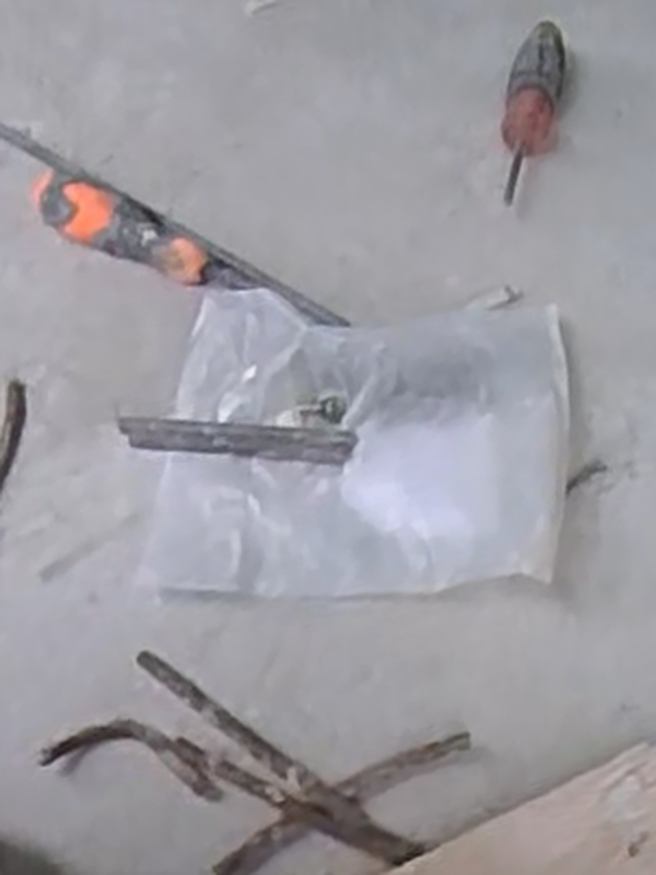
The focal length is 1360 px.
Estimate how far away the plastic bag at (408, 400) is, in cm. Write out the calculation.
Endpoints: (164, 461), (568, 459)
True span: about 19.8 cm
Span in pixels = sqrt((568 - 164)^2 + (461 - 459)^2) = 404 px
Depth = focal length * true span / span in pixels = 1360 * 19.8 / 404 = 66.7 cm
